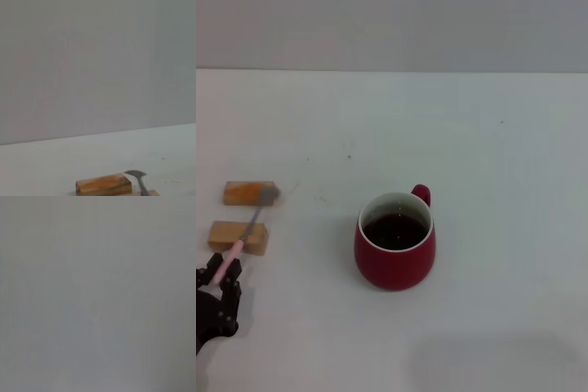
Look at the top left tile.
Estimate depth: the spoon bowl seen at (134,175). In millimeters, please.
It's 357 mm away.
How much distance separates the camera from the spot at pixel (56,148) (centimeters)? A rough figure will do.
48 cm, roughly.
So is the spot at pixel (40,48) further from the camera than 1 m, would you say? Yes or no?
No.
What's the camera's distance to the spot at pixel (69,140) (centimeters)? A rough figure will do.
It's about 52 cm away.
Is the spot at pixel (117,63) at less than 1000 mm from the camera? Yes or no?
Yes.
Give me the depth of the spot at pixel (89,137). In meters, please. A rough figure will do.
Somewhere near 0.54 m.
